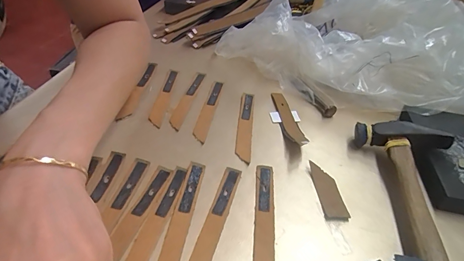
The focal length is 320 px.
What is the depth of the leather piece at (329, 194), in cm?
31.2
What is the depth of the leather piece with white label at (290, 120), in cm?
38.9
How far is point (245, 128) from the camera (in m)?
0.377
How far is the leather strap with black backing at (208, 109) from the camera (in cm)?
39.4
